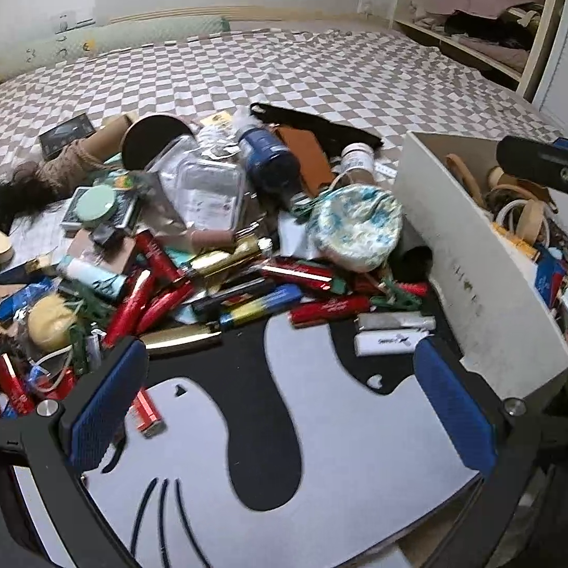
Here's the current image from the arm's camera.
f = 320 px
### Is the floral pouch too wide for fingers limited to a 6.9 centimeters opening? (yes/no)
yes

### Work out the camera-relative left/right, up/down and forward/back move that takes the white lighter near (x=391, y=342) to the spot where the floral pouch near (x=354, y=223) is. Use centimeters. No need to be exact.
left 2 centimeters, up 11 centimeters, forward 5 centimeters

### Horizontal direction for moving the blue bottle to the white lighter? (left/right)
right

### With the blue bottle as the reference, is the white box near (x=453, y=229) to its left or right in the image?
right

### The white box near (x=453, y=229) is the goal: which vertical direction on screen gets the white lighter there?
up

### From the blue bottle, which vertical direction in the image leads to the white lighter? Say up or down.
down

